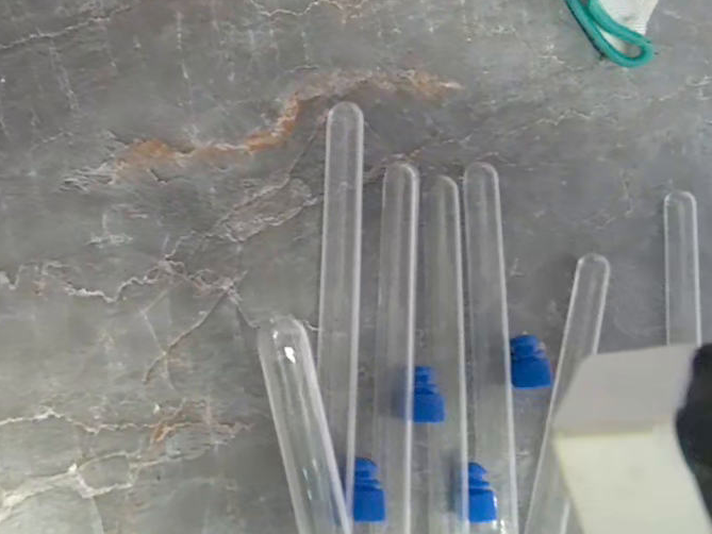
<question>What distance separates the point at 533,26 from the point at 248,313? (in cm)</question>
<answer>20.7 cm.</answer>
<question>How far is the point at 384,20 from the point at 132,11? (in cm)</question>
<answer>11.8 cm.</answer>
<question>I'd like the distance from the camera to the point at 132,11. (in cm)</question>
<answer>22.4 cm.</answer>
